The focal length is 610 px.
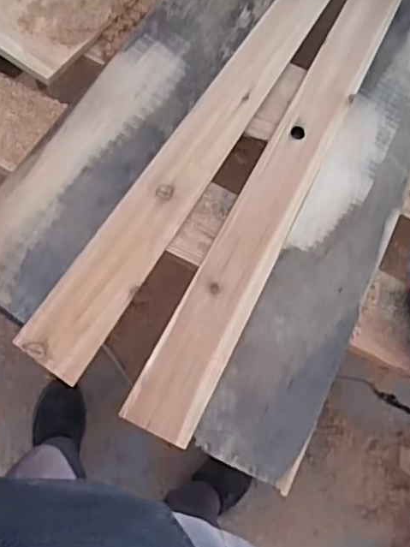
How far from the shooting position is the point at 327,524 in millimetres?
1416

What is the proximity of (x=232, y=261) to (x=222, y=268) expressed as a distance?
0.02 metres

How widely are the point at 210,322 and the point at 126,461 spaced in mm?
627

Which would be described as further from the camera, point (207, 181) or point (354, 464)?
point (354, 464)

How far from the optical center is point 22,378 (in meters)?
1.37

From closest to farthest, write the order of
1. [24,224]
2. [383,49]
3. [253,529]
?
[24,224]
[383,49]
[253,529]

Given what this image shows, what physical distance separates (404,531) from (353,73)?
1.04 metres

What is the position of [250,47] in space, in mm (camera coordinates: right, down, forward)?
(71, -356, 936)

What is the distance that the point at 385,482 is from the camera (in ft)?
4.72

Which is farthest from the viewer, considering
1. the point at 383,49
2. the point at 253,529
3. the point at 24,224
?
the point at 253,529

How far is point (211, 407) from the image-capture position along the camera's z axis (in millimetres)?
859

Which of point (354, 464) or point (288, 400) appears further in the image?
point (354, 464)

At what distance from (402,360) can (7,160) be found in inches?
25.97

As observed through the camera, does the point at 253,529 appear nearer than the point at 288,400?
No

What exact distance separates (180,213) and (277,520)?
0.84 m

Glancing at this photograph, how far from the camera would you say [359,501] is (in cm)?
143.1

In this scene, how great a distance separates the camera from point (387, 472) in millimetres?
1444

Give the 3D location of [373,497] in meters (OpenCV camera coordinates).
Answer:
(0.384, 0.510, 1.434)

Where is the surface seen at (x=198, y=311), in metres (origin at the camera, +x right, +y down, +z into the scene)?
(-0.010, 0.053, 0.872)

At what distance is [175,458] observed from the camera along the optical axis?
1362mm

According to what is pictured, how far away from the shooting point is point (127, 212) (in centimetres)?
87.0

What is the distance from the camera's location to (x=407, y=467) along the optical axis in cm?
144.1

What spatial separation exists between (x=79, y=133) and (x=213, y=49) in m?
0.25
